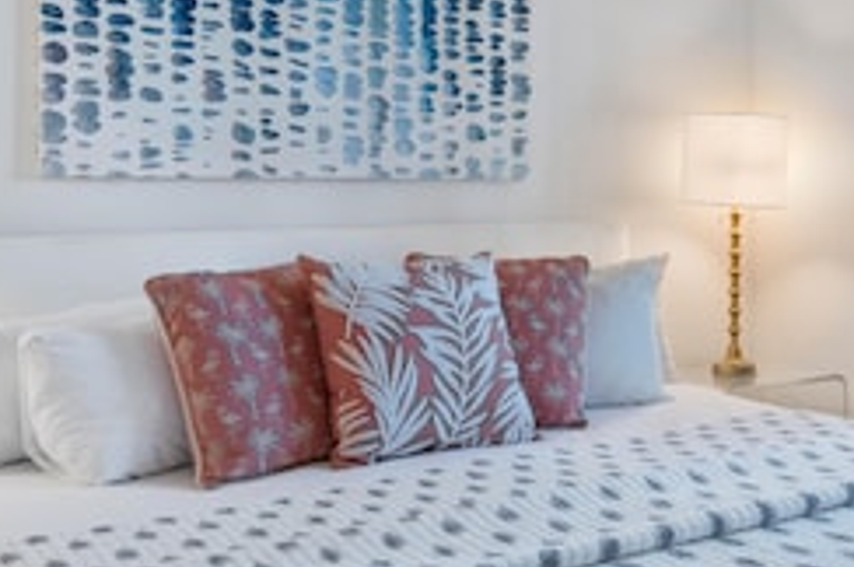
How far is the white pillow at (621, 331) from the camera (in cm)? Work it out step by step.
Opposite edges: (626, 260), (626, 406)
Actual size ~ 36.9 cm
Size in the image = 406 - 260 = 146 px
Focal length ~ 1130 px
Distance = focal length * actual size / size in the image = 1130 * 36.9 / 146 = 285.6 cm
